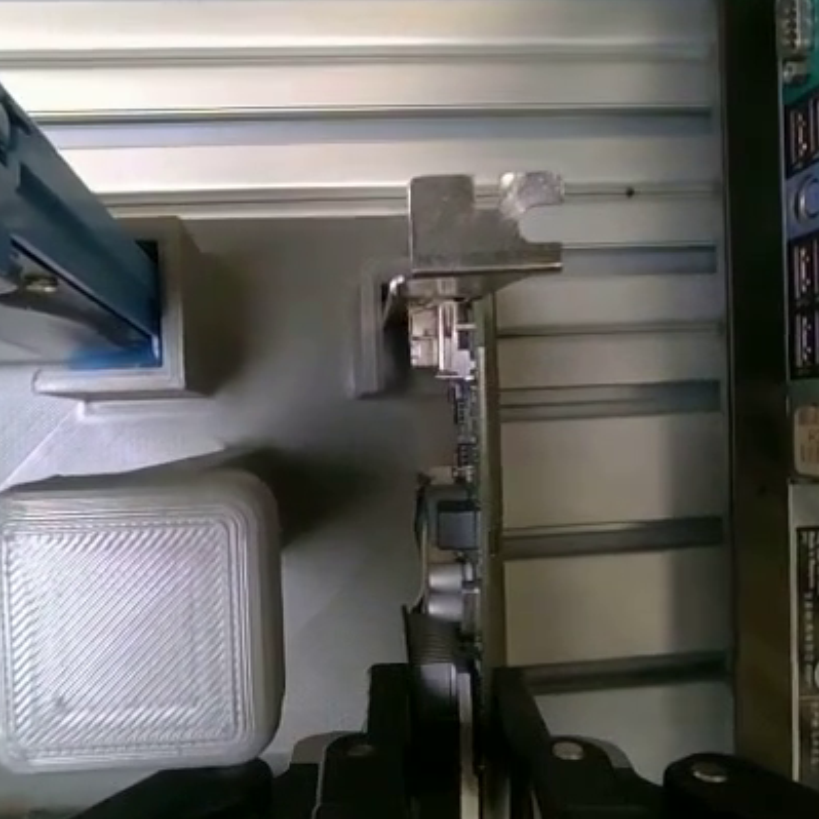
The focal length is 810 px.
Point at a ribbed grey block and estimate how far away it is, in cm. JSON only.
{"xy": [132, 618], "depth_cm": 7.6}
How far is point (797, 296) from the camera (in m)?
0.21
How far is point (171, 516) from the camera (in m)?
0.08
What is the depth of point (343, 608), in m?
0.22
